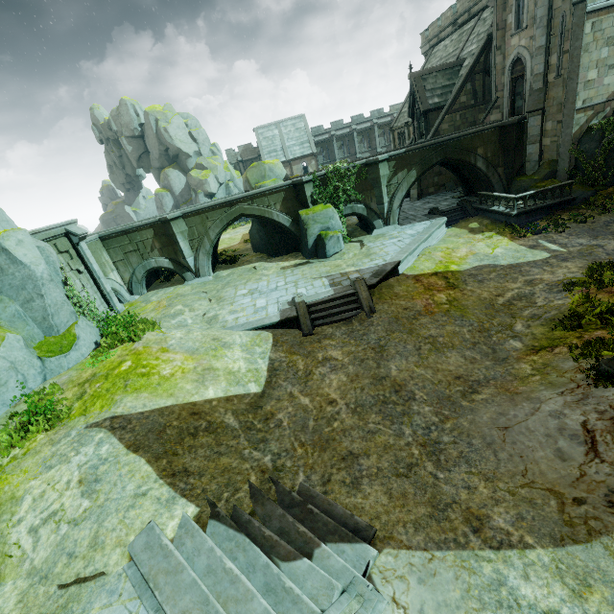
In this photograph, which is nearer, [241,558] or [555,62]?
[241,558]

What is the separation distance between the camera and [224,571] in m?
5.59

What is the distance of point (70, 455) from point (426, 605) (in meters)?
8.87

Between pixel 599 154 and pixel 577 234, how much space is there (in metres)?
6.34

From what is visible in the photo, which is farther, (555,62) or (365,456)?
(555,62)

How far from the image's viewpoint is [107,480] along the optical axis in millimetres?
7484

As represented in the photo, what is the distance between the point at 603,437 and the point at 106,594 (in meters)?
10.2

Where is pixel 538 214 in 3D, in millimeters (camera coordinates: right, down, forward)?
(14551, -5815, 19281)

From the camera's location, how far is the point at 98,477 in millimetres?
7535

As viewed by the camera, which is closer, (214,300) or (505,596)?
(505,596)

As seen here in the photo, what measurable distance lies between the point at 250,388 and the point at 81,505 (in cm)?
529

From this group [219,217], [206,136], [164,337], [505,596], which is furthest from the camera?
[206,136]

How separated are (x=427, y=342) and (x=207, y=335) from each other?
30.4 ft

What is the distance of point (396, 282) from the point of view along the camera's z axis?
15812mm

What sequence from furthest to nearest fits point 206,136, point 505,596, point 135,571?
1. point 206,136
2. point 135,571
3. point 505,596

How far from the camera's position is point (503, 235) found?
18.9 metres

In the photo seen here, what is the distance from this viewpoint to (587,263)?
14273mm

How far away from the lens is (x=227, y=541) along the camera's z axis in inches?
245

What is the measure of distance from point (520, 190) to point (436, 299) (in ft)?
45.2

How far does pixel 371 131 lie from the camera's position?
53031 millimetres

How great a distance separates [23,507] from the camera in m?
7.34

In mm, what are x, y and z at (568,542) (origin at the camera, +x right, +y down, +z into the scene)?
(4437, 3998, 5211)

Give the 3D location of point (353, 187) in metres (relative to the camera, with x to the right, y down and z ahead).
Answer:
(3.22, -8.27, 21.27)
